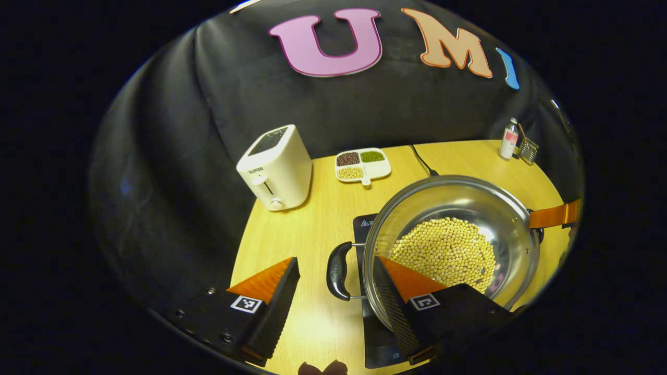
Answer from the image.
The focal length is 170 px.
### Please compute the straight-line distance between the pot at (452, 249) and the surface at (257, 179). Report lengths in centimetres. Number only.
35.4

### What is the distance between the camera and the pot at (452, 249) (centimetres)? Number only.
17.2

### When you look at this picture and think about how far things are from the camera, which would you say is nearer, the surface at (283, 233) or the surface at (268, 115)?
surface at (283, 233)

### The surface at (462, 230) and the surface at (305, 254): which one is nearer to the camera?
surface at (462, 230)

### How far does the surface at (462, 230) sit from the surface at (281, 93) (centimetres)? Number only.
54.7

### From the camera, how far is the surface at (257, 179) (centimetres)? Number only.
29.9

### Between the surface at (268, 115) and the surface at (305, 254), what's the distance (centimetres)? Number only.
44.5

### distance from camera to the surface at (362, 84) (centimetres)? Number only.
36.3

